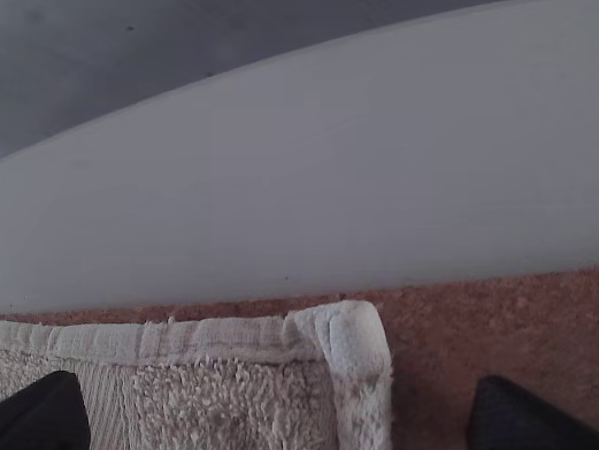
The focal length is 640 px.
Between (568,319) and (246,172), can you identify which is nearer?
(568,319)

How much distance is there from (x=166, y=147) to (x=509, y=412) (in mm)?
139

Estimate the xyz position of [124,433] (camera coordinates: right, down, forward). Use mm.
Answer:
(-45, 53, 149)

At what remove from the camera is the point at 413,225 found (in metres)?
0.145

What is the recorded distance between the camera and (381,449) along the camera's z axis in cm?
11.5

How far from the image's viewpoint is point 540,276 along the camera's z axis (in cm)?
10.7

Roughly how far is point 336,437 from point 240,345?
30 mm

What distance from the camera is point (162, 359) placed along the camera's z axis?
0.479ft

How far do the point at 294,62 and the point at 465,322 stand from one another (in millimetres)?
92

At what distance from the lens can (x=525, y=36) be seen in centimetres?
14.0

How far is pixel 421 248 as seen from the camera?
14.2 centimetres

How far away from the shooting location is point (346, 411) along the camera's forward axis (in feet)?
0.397

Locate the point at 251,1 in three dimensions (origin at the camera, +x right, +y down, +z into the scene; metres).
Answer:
(-0.046, -0.217, 0.578)

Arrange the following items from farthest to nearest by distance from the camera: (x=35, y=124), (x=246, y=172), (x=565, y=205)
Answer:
(x=35, y=124), (x=246, y=172), (x=565, y=205)

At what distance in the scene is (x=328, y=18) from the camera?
612 millimetres

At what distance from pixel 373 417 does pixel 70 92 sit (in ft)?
2.346

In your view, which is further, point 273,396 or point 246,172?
point 246,172

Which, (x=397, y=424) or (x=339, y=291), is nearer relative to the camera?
(x=397, y=424)

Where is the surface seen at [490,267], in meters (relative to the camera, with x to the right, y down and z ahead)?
(0.042, 0.009, 0.133)

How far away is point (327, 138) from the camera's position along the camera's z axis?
6.36 inches

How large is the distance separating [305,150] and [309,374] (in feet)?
0.204

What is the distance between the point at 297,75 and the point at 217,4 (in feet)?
1.469

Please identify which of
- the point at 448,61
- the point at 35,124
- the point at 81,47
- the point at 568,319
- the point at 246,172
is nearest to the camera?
the point at 568,319
